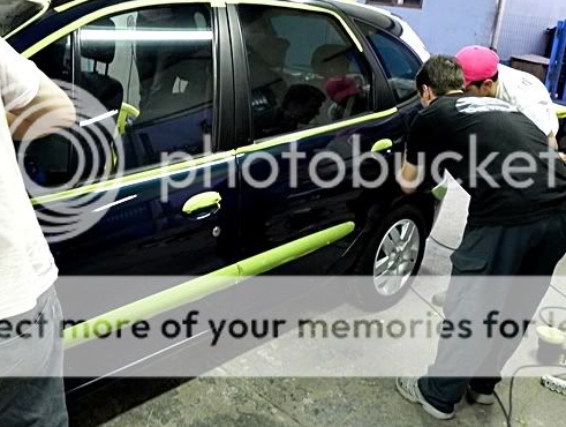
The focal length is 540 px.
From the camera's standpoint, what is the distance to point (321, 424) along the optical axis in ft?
7.37

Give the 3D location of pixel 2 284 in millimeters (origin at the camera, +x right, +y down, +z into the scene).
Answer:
(-583, 147, 1124)

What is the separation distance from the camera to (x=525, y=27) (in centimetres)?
1130

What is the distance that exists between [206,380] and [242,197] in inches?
34.3

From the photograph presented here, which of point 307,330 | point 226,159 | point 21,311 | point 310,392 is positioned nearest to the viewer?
point 21,311

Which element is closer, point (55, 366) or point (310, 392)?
point (55, 366)

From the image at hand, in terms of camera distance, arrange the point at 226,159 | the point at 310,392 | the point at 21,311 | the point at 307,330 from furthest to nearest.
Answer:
the point at 307,330
the point at 310,392
the point at 226,159
the point at 21,311

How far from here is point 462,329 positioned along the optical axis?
7.12 feet

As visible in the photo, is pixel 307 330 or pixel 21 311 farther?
pixel 307 330

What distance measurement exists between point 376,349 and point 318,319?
0.36 m

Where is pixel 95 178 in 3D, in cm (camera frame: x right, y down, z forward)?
(-60, -11, 172)

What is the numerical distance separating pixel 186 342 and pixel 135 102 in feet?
3.12

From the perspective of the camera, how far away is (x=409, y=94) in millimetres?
2906

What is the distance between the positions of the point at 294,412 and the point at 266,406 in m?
0.12

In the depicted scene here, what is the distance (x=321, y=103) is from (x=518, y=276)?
1.11 meters

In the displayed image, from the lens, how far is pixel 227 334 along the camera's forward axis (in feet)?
8.42

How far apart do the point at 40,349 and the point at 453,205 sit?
164 inches

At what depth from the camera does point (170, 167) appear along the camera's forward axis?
1.89 m

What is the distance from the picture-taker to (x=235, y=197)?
2.08 metres

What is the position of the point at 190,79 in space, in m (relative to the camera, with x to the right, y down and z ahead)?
(-0.35, -0.50, 2.00)

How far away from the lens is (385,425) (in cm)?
229

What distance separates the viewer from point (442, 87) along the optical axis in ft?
7.37

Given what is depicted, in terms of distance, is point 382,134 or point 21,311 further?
point 382,134
